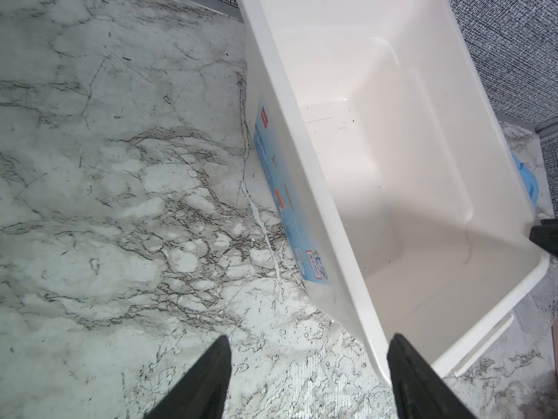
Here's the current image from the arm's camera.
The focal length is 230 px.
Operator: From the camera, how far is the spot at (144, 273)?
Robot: 27.3 cm
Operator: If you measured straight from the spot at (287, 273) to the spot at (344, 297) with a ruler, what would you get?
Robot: 15.6 cm
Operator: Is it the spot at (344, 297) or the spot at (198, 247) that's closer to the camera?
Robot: the spot at (344, 297)
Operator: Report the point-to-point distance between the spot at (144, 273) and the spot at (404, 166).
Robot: 35.6 cm
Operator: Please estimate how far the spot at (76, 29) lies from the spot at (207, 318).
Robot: 34.8 cm
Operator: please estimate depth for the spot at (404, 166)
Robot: 32.5 cm
